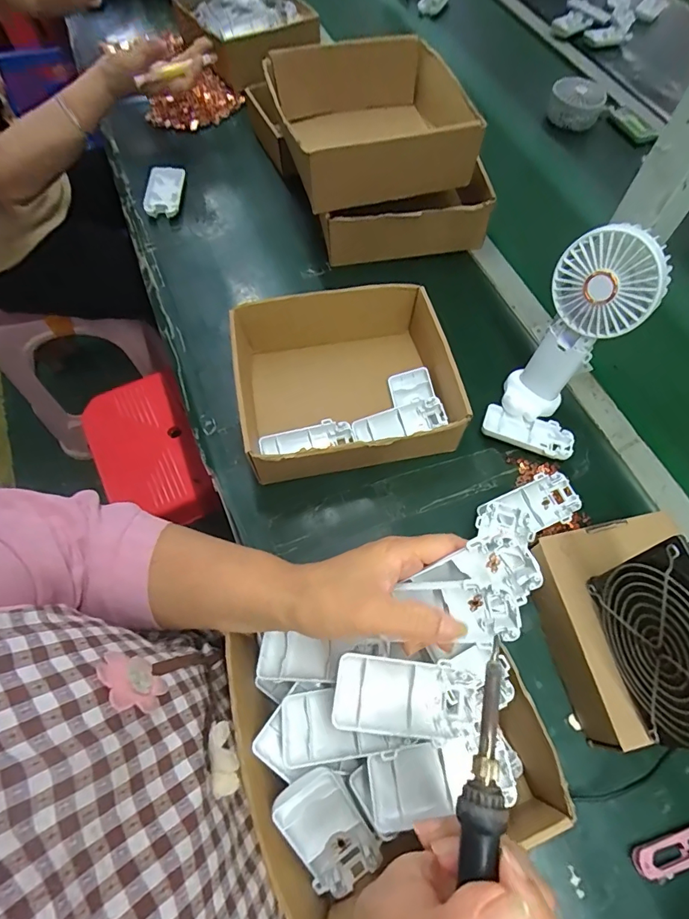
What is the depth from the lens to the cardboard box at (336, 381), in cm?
47.0
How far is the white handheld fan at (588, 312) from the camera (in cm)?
42.7
